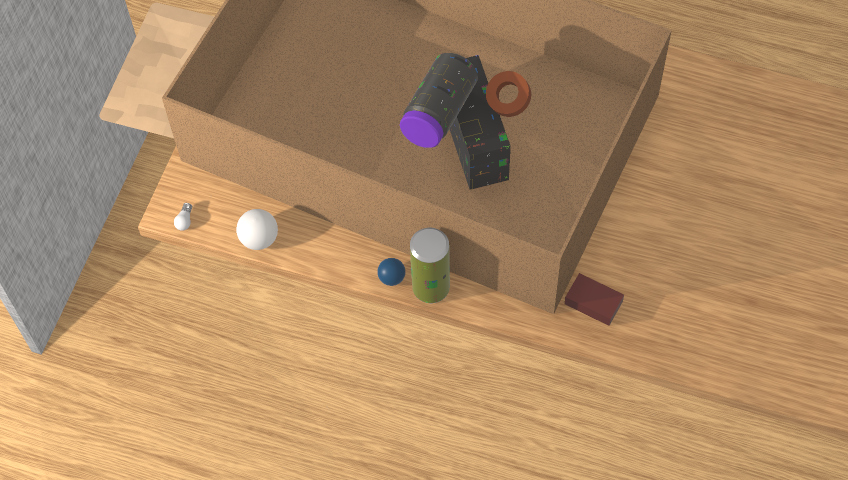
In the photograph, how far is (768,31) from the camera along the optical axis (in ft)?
10.580

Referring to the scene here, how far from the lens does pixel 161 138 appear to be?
3135 millimetres

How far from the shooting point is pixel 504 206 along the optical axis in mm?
2291

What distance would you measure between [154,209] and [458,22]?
552 millimetres

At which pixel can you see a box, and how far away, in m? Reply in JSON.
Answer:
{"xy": [481, 137], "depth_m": 2.233}

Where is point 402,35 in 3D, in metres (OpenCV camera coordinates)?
(-0.033, -0.315, 2.436)

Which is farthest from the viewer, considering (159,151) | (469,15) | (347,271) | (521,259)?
(159,151)

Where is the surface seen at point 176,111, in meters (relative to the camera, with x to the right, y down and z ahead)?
(-0.346, -0.180, 2.207)

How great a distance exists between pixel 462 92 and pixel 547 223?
0.761 ft

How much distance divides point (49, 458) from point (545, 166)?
1.105 meters

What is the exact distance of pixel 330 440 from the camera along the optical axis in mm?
2830

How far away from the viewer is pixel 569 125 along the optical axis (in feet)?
7.721

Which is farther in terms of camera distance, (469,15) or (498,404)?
(498,404)

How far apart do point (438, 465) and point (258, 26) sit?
870mm

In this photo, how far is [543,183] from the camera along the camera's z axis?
2.308 m

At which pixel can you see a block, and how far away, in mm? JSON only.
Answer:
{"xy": [594, 299], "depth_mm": 2196}

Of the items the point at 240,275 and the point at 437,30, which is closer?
the point at 437,30

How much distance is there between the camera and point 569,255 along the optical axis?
2.131 metres

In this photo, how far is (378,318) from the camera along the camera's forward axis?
294.1 centimetres
